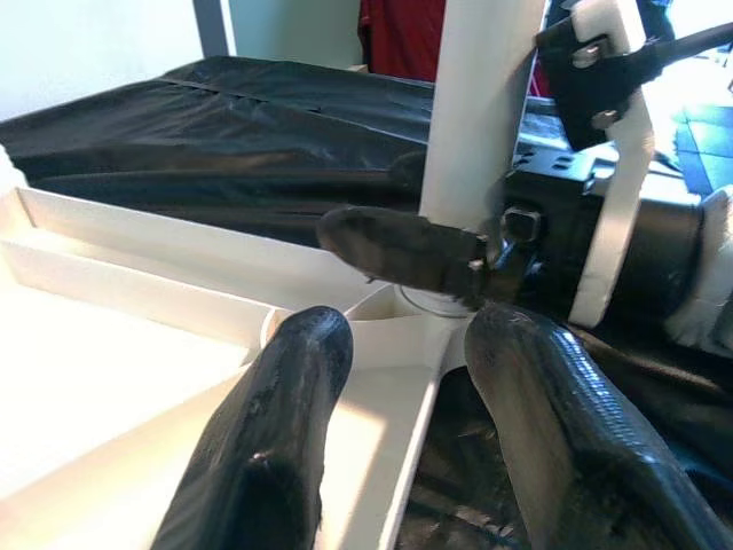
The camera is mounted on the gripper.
distance from camera to the spot at pixel [552, 289]? Reply in plain English.

From the viewpoint of this photo, the spot at pixel [552, 289] is 14.8 centimeters away.

the depth at the white leg near [481, 126]? Reply in plain English.

From where the picture was taken, the white leg near [481, 126] is about 14.8 centimeters away.

Compared with the spot at pixel [400, 493], is the spot at pixel [624, 417] closer to the camera? Return a boolean.

true

At what distance from the camera does the spot at pixel [182, 123] appear? Reply in plain English.

The estimated depth of the spot at pixel [182, 123] from the camera is 45.5 centimeters.

Could you estimate how far the spot at pixel [667, 384] is from the camera? Reply in plain English.

The spot at pixel [667, 384] is at a depth of 17.4 centimeters.

What is the depth value of the spot at pixel [480, 207]? Reply in plain English.

In camera coordinates, the spot at pixel [480, 207] has a depth of 16.0 centimeters.

How far is it from the spot at pixel [624, 417] over to the white leg near [481, 126]? Reply in plain English.

The vector from the spot at pixel [624, 417] to the white leg near [481, 126] has a length of 10.9 centimeters.

